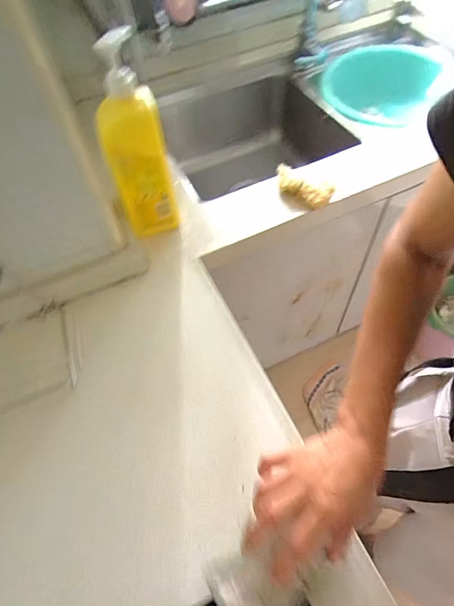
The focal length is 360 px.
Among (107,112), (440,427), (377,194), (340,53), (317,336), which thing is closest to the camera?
(440,427)

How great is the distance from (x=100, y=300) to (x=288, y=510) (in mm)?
389

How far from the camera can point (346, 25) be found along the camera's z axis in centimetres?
96.6

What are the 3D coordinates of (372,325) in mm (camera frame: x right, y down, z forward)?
(145, 23, 362)

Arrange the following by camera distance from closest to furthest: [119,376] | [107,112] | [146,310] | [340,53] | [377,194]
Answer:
1. [107,112]
2. [119,376]
3. [146,310]
4. [377,194]
5. [340,53]

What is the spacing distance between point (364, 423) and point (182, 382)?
9.86 inches

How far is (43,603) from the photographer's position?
0.369 metres

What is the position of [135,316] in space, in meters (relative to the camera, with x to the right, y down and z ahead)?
(-0.139, 0.021, 0.553)

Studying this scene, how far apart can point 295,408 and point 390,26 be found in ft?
3.824

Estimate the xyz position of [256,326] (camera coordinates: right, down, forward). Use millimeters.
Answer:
(80, 63, 968)

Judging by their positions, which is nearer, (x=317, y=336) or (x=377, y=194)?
(x=377, y=194)

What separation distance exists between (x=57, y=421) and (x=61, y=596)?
17.8cm

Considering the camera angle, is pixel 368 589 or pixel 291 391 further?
pixel 291 391

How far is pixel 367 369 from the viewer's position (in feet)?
1.184

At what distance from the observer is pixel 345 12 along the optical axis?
92.9cm

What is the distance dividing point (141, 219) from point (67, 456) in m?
0.363

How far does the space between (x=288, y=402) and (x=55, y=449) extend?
36.36 inches

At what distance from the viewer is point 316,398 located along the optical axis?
1.250 m

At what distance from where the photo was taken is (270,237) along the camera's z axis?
0.646 meters

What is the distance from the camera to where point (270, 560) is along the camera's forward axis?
0.331m

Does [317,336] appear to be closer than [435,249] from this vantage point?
No

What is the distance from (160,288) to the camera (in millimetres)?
575

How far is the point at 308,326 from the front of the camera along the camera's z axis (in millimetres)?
1145
